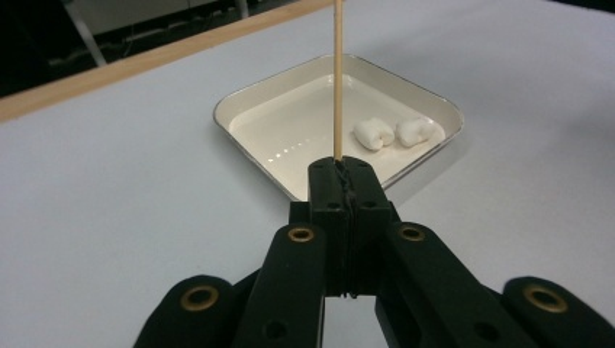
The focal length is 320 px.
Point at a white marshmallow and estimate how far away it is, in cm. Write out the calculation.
Pixel: (374, 134)
Opposite edges: (359, 140), (387, 126)
Size in the image = sqrt((387 - 359)^2 + (140 - 126)^2) = 31 px
Physical size: about 2.4 cm
Depth = focal length * physical size / size in the image = 320 * 2.4 / 31 = 24.8 cm
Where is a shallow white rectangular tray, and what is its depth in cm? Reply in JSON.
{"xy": [274, 116], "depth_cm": 26.9}
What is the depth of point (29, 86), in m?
1.386
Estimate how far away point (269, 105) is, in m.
0.280
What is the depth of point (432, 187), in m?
0.209
